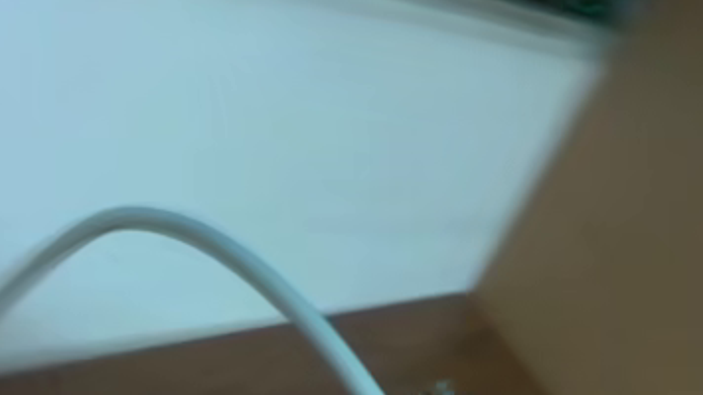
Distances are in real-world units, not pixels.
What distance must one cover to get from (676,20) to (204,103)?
485mm

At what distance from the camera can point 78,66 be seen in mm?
443

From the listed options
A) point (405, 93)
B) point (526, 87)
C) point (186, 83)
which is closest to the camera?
point (186, 83)

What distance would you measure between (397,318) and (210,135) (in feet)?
1.29

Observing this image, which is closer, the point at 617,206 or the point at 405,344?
the point at 617,206

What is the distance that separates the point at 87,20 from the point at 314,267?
34.2cm

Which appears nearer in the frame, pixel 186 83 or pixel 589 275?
pixel 186 83

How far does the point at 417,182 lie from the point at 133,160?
0.975ft

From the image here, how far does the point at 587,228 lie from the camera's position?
2.415 ft

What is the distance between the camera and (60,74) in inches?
17.33

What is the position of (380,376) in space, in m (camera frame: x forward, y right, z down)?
(0.714, 0.033, 0.202)

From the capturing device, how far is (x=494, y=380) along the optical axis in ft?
2.56

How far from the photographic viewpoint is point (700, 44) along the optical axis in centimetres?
62.4

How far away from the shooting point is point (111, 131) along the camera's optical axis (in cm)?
48.2

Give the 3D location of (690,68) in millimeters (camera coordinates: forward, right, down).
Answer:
(634, 351, -135)

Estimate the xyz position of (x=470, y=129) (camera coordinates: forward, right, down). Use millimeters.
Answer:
(679, 129, -72)

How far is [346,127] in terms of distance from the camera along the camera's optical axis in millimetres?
591

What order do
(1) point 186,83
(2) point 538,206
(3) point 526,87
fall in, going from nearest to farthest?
(1) point 186,83 → (3) point 526,87 → (2) point 538,206

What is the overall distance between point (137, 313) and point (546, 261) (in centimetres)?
47.7

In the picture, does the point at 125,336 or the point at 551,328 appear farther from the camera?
the point at 551,328

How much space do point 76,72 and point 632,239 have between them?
564 millimetres

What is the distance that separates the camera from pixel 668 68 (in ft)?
2.14

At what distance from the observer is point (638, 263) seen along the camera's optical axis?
0.68m
